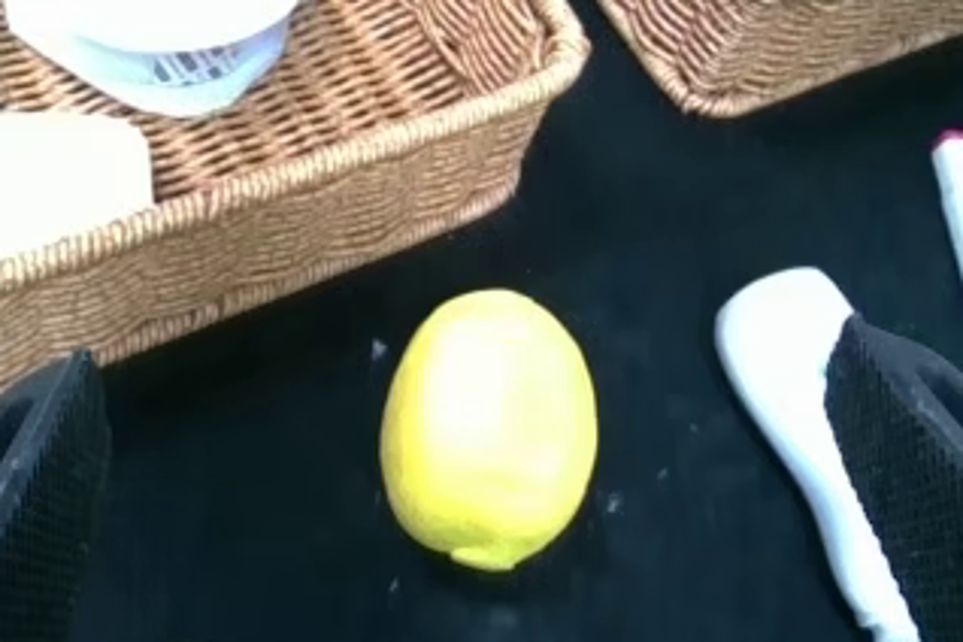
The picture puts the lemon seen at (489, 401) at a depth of 0.261 m.
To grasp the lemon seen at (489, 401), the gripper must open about 0.059 m.
